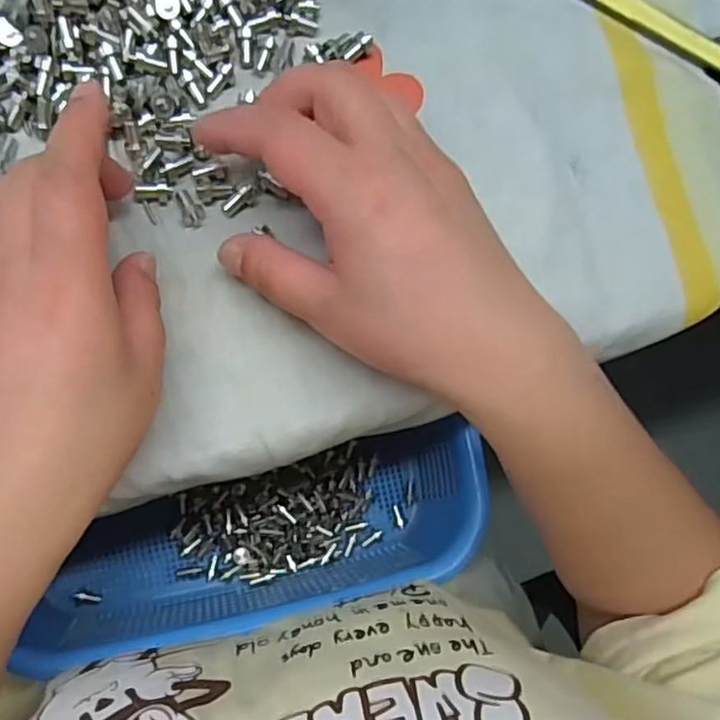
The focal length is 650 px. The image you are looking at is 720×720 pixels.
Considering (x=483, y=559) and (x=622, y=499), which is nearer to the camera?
(x=622, y=499)

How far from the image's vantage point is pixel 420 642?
0.25 meters

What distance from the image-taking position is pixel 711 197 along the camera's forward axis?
336mm

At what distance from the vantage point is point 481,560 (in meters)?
0.44

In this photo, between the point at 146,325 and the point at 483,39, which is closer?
the point at 146,325

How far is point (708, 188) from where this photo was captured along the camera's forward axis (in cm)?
33.7

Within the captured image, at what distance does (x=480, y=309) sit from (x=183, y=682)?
6.92 inches

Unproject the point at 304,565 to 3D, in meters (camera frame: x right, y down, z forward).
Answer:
(-0.035, 0.129, 0.396)

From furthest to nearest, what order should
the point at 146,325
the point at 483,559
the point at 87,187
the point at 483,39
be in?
1. the point at 483,559
2. the point at 483,39
3. the point at 146,325
4. the point at 87,187

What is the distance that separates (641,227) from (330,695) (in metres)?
0.25

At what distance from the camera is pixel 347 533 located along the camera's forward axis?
41.2 cm

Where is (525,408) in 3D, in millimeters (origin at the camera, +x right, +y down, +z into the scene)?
(57, 18, 232)

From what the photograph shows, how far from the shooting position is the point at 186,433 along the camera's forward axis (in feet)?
0.86

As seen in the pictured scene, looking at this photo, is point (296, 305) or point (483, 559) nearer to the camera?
point (296, 305)

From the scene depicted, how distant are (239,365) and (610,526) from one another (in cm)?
16.7

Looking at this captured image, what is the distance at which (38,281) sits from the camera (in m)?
0.19

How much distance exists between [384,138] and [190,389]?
0.12 m

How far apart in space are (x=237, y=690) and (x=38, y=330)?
14.7cm

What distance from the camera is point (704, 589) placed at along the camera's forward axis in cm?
28.7

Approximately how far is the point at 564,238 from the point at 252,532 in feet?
0.79

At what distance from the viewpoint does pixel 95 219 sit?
207mm

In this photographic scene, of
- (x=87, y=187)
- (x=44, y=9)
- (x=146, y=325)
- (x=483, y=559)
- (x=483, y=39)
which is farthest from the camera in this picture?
(x=483, y=559)

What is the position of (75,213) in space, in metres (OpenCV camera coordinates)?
(-0.089, -0.045, 0.200)
